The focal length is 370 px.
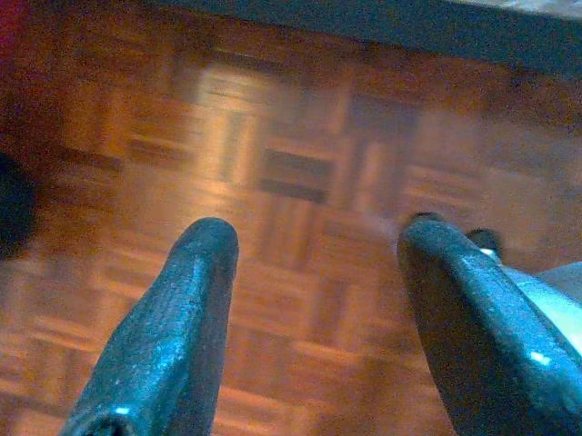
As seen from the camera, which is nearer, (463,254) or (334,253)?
(463,254)

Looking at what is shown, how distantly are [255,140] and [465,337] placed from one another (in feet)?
2.041

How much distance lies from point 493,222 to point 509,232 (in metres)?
0.033

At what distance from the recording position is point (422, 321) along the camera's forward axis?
0.087 metres

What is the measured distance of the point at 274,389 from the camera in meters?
0.688

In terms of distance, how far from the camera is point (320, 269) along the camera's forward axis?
2.182 feet

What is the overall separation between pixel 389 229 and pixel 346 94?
25.0 centimetres

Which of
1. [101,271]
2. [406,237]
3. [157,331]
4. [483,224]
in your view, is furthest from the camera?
[101,271]

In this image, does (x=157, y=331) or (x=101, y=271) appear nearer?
(x=157, y=331)

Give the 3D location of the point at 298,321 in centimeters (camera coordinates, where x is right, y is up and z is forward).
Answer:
(1.7, -19.1, 67.5)

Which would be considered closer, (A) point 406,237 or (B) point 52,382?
(A) point 406,237

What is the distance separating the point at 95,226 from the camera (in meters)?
0.742

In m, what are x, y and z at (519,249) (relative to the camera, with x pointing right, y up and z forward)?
(0.401, -0.056, 0.631)

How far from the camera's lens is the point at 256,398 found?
693mm

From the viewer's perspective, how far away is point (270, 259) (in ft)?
2.205

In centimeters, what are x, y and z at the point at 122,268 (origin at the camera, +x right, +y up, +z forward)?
(-32.7, -10.0, 71.9)

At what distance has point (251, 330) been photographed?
68.4 cm

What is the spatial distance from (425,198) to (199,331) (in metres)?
0.635

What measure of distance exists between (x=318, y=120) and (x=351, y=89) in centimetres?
7.8

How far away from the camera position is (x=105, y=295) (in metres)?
0.722

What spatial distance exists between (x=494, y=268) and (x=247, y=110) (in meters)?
0.632

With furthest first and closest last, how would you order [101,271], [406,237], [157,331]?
1. [101,271]
2. [406,237]
3. [157,331]

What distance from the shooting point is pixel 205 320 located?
63mm
